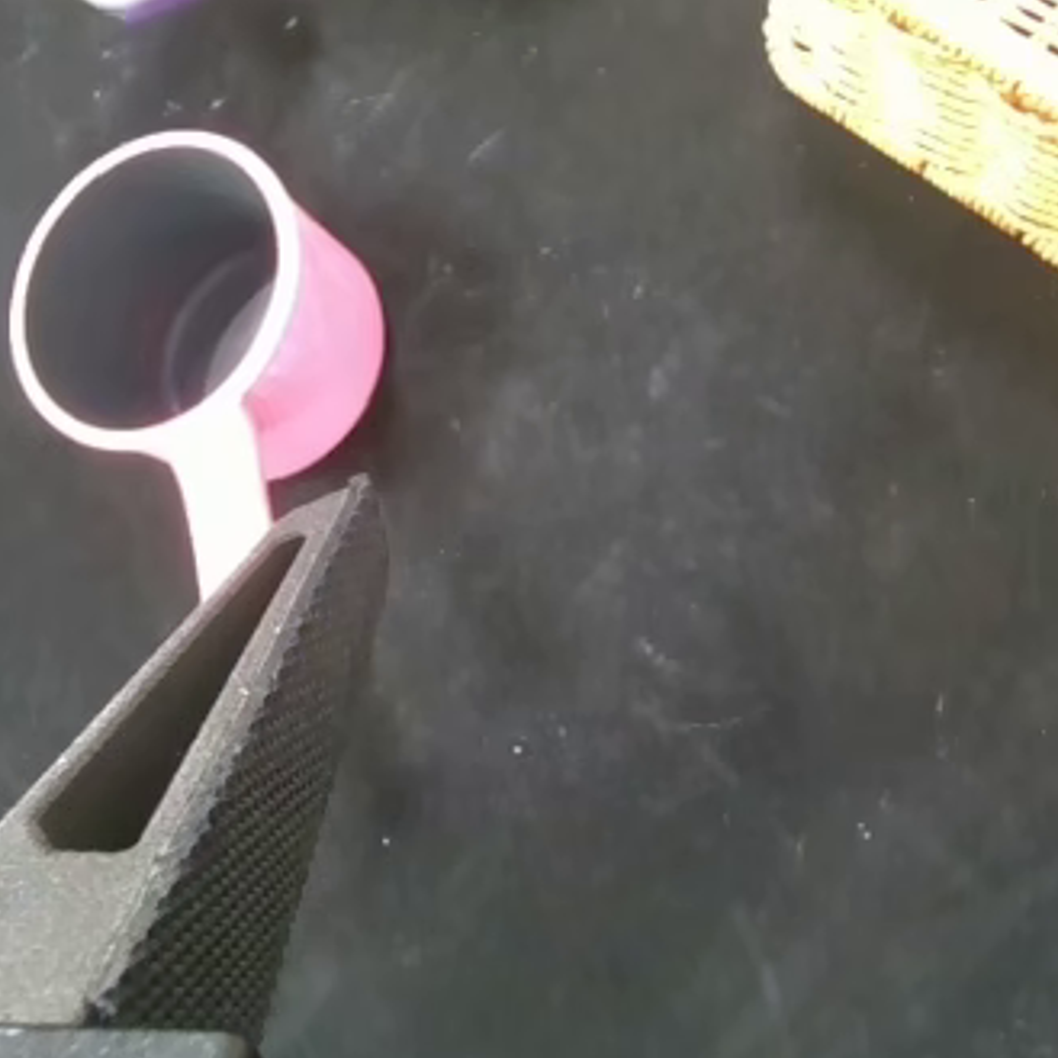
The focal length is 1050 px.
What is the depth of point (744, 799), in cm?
26.2
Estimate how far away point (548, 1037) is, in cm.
26.4
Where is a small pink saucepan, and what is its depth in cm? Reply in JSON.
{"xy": [194, 300], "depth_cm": 33.7}
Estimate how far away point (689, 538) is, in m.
0.28
